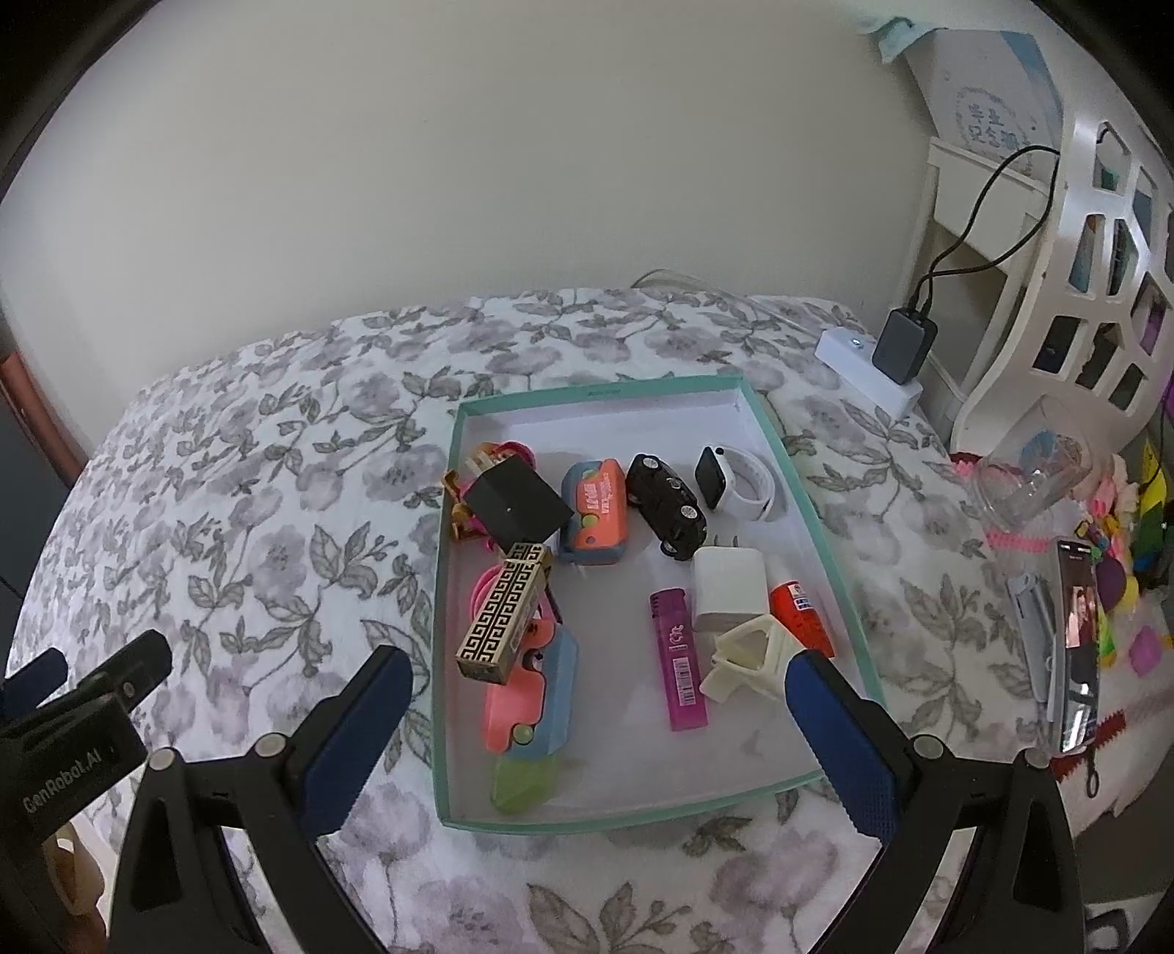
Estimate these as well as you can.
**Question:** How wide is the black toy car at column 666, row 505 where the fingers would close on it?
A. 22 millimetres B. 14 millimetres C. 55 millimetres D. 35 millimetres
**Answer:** D. 35 millimetres

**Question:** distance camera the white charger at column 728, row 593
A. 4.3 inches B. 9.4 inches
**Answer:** B. 9.4 inches

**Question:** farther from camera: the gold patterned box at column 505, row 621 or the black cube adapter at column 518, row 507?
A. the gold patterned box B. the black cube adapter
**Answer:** B. the black cube adapter

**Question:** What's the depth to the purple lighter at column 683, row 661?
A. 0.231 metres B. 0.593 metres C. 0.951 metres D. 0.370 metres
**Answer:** A. 0.231 metres

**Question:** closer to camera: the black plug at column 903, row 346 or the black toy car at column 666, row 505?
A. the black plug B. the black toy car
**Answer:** B. the black toy car

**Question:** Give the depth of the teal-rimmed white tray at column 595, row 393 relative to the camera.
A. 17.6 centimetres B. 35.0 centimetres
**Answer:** B. 35.0 centimetres

